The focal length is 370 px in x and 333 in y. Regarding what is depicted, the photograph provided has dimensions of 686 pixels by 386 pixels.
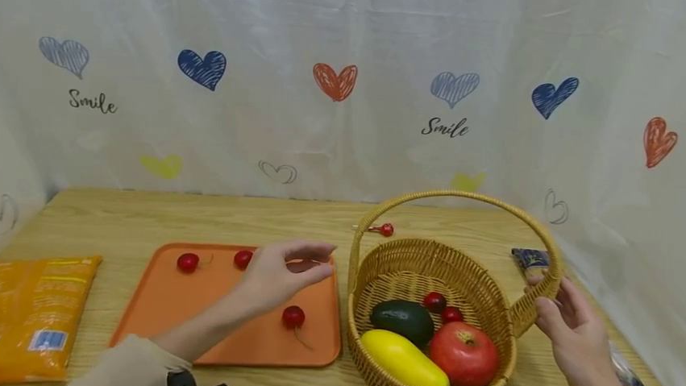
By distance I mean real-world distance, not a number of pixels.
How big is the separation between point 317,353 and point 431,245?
0.856ft

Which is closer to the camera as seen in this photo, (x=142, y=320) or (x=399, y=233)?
(x=142, y=320)

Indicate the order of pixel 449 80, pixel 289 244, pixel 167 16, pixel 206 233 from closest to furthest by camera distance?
1. pixel 289 244
2. pixel 167 16
3. pixel 449 80
4. pixel 206 233

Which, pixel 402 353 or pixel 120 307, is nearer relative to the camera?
pixel 402 353

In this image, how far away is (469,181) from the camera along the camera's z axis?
79.4 centimetres

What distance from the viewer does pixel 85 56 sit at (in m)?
0.532

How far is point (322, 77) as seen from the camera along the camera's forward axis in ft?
1.903

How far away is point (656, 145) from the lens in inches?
22.11

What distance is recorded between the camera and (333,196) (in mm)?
809

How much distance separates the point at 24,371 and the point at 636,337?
857 mm

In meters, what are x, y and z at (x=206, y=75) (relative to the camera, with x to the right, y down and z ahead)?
(-0.221, -0.211, 0.579)

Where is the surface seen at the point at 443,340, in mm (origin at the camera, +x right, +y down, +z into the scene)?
(129, 209, 511)

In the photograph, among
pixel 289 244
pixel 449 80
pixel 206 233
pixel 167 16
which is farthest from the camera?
pixel 206 233

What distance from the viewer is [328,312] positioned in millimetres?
586

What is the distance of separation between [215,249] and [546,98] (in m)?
0.645

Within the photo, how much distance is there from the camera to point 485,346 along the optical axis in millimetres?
500

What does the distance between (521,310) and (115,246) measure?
632 mm

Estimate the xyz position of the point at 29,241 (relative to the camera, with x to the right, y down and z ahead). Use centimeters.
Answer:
(-52.3, 8.9, 61.8)

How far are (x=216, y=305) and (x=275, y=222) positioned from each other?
1.212 ft

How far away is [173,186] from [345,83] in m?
0.443

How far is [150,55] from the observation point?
21.48 inches

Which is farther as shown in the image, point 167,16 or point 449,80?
point 449,80

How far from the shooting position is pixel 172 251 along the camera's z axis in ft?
2.066
